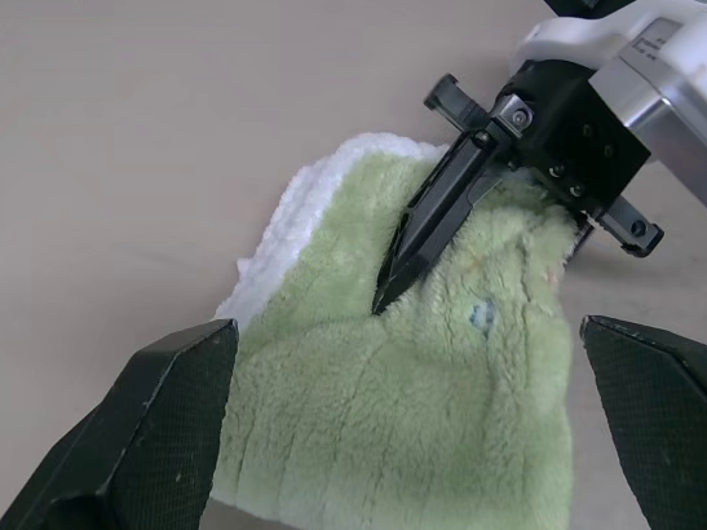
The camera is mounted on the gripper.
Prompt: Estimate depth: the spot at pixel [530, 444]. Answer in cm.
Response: From the lens, the spot at pixel [530, 444] is about 13.1 cm away.

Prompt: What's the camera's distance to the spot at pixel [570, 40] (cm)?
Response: The estimated depth of the spot at pixel [570, 40] from the camera is 14.8 cm.

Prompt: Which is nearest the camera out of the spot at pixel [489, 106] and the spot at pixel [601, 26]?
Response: Of the spot at pixel [489, 106] and the spot at pixel [601, 26], the lower depth value goes to the spot at pixel [601, 26].

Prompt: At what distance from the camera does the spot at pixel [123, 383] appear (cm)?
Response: The spot at pixel [123, 383] lies at roughly 7.0 cm from the camera.

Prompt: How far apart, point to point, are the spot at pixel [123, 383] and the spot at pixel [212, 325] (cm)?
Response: The straight-line distance between the spot at pixel [123, 383] and the spot at pixel [212, 325] is 2.9 cm.

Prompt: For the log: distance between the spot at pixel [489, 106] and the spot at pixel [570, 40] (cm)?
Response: The real-world distance between the spot at pixel [489, 106] and the spot at pixel [570, 40] is approximately 9.8 cm.

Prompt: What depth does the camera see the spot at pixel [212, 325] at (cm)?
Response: The range from the camera to the spot at pixel [212, 325] is 9.9 cm.

